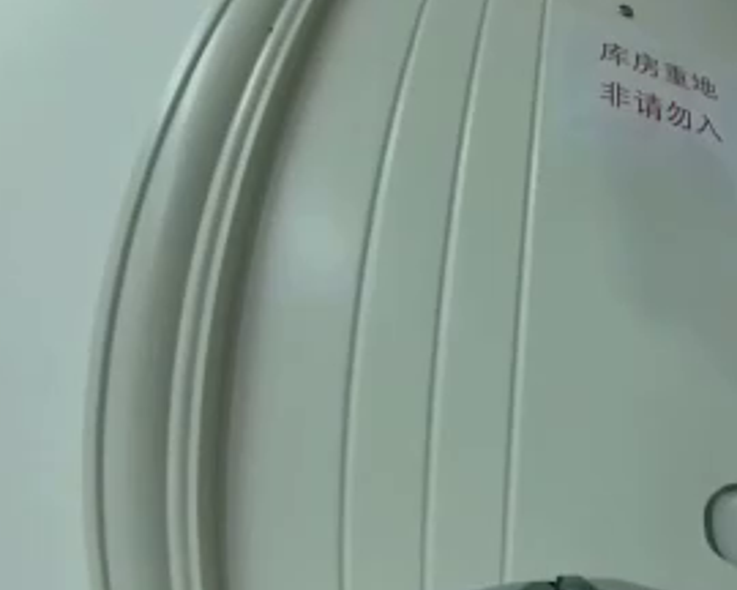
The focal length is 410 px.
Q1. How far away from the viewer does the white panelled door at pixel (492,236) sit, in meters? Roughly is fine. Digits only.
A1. 0.44

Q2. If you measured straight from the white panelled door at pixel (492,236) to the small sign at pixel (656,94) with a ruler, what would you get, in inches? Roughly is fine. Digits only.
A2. 13

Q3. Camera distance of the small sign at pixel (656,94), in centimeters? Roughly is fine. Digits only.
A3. 46

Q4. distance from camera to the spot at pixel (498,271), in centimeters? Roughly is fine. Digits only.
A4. 42

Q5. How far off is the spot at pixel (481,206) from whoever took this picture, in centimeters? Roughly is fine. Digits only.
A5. 45

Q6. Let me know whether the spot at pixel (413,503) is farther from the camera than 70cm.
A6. No.

